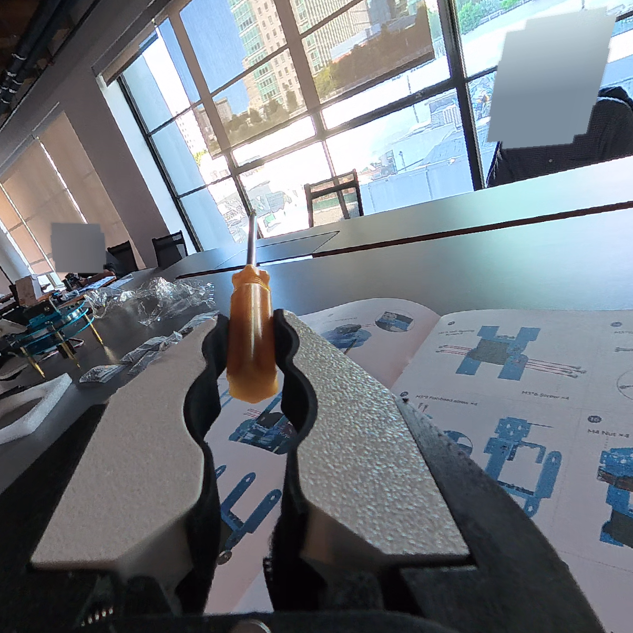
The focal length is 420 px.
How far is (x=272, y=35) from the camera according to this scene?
3.88m

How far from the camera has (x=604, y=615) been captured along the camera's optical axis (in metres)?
0.14

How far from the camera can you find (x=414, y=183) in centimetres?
392.4

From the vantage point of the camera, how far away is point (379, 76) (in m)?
3.65

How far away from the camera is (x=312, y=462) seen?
0.08 metres

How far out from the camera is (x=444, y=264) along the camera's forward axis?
1.518 feet

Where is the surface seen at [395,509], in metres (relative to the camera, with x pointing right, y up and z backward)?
(0.012, -0.033, -0.070)

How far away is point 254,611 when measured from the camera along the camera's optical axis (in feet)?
0.58

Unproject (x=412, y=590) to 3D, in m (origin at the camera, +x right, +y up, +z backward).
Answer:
(0.013, -0.039, -0.059)

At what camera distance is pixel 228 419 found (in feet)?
0.99

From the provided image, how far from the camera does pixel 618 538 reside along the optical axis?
167 millimetres

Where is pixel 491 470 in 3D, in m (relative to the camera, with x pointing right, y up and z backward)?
(0.080, -0.075, -0.209)
